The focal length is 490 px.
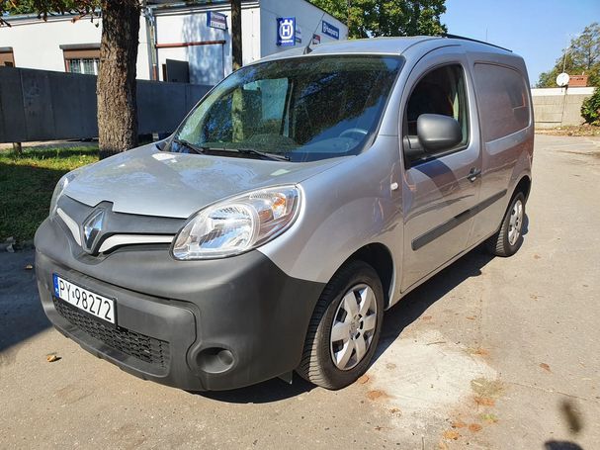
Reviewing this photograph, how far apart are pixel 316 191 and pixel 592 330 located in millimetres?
2578

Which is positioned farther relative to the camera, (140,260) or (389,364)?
(389,364)

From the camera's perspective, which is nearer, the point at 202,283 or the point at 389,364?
the point at 202,283

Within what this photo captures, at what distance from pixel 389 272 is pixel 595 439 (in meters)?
1.31

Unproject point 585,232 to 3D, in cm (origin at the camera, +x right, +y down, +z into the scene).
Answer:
(361, 10, 615)

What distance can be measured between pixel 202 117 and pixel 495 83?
253cm

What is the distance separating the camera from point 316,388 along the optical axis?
279 centimetres

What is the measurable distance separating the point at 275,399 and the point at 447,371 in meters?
1.08

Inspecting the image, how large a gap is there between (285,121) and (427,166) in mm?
949

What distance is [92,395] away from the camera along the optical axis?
2.72 m

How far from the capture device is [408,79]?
3.00 meters

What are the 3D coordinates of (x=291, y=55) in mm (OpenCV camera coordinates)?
(-67, -1265, 3637)

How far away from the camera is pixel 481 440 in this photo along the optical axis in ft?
7.80

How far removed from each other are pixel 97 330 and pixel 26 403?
0.68m

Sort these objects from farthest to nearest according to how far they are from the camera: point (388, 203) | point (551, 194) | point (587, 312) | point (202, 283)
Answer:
point (551, 194) > point (587, 312) > point (388, 203) > point (202, 283)

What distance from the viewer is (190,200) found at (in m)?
2.26

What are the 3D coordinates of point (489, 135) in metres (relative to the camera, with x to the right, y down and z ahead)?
(1.54, -0.72, 3.95)

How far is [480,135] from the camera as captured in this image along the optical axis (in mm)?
3789

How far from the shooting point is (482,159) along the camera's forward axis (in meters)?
3.80

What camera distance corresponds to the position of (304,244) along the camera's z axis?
2215 millimetres

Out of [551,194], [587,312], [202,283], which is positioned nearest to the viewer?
[202,283]

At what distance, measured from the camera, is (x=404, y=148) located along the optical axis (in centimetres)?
290

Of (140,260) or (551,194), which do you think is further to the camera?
(551,194)
